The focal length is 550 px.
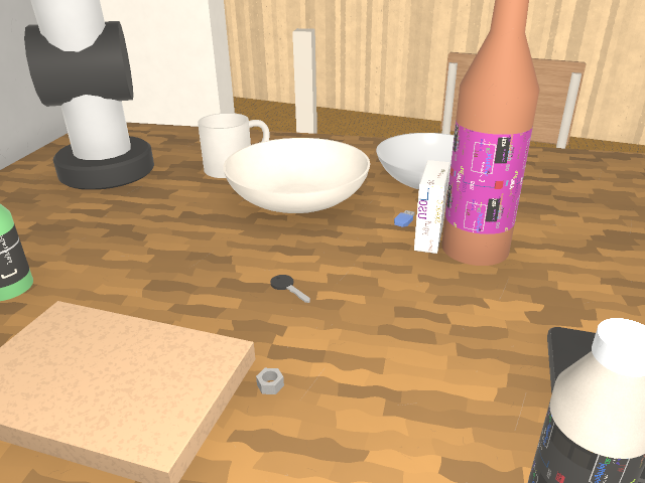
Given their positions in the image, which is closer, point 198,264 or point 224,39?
point 198,264

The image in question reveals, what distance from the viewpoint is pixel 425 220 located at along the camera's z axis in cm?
60.2

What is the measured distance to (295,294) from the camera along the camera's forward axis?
21.80 inches

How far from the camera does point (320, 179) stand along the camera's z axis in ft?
2.58

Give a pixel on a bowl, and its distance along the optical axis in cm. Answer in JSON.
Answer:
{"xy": [296, 173], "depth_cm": 79.6}

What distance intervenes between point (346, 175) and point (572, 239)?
0.31m

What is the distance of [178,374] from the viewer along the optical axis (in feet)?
1.41

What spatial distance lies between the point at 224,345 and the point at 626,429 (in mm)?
300

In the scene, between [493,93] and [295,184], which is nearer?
[493,93]

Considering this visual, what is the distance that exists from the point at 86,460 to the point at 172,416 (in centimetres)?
6.3

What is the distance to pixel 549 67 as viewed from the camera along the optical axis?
66.14 inches

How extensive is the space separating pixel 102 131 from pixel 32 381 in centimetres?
43.9

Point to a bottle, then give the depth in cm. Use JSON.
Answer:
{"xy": [603, 411], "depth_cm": 27.5}

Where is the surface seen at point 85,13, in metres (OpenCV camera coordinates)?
(-0.295, -0.284, 0.684)

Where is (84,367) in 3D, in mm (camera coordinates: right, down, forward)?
(-190, 101, 438)

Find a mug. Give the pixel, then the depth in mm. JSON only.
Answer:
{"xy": [225, 139], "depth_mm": 780}

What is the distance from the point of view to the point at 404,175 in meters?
0.72

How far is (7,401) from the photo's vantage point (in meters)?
0.41

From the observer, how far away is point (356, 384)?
0.45 metres

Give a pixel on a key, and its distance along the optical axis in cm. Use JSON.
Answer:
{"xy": [288, 285], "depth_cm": 56.4}

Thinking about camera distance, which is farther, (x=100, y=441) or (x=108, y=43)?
(x=108, y=43)
